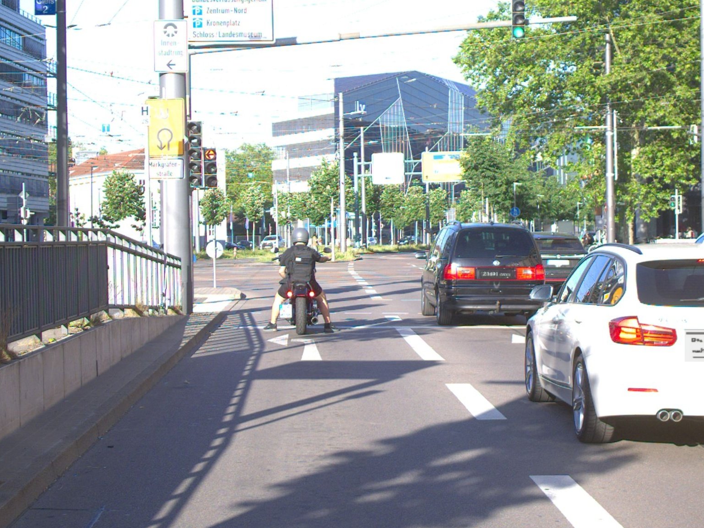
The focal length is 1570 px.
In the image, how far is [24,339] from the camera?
37.6 feet

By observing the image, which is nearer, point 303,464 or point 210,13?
point 303,464

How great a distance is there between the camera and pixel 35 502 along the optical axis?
8518 mm

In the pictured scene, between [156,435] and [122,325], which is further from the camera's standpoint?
[122,325]

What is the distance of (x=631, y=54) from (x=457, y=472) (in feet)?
232

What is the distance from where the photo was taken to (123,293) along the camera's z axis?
57.0ft

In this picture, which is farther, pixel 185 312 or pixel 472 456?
pixel 185 312

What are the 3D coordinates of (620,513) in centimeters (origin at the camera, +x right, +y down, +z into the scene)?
(148, 137, 874)

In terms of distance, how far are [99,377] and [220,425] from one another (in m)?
1.92

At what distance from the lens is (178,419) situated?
1307cm

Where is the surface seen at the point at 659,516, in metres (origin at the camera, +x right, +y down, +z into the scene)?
(1.68, 1.38, 8.67)

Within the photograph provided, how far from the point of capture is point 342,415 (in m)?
13.4

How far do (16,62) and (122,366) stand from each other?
72.3 feet

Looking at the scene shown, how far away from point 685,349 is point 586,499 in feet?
5.78

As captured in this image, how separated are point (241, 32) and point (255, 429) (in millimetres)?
20797

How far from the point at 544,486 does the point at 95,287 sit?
675 centimetres

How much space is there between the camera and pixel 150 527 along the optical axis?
836cm

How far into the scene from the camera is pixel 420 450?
1133 centimetres

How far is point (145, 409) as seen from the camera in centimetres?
1371

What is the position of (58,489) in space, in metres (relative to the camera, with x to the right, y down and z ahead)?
(-1.73, 1.32, 9.24)

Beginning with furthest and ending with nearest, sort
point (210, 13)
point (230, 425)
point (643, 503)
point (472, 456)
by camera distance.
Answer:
point (210, 13) > point (230, 425) > point (472, 456) > point (643, 503)

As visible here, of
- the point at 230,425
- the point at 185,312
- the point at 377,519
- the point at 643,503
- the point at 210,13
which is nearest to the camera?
the point at 377,519

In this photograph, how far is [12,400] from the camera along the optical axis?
10.4 meters
